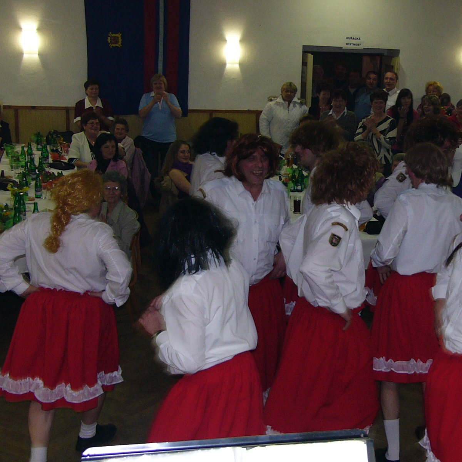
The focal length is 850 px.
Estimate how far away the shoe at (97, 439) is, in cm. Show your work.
Opposite edges: (75, 446), (116, 427)
True span parallel to the image plane ~ 26.4 cm
Apparent span = sqrt((116 - 75)**2 + (446 - 427)**2) = 45 px
Distance = focal length * true span / apparent span = 850 * 26.4 / 45 = 498.7 cm
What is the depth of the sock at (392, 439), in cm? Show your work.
Opposite edges: (391, 419), (392, 460)
True span parallel to the image plane ~ 22.8 cm
Apparent span = sqrt((392 - 391)**2 + (460 - 419)**2) = 41 px
Distance = focal length * true span / apparent span = 850 * 22.8 / 41 = 472.7 cm
